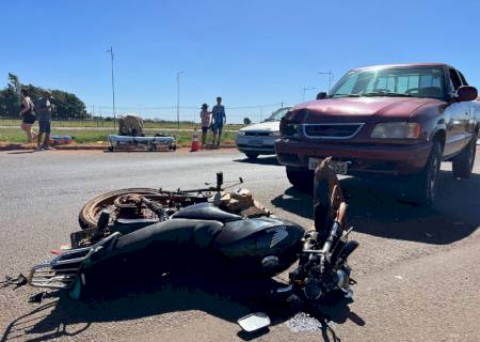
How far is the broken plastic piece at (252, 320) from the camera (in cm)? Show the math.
Edge pixels: (240, 327), (268, 316)
Actual size ≈ 17.8 cm
Size in pixels = √((268 − 240)² + (327 − 316)²) = 30 px
Focal length ≈ 440 px
Distance from the camera = focal length × actual size ÷ size in pixels = 440 × 17.8 ÷ 30 = 261.1 cm
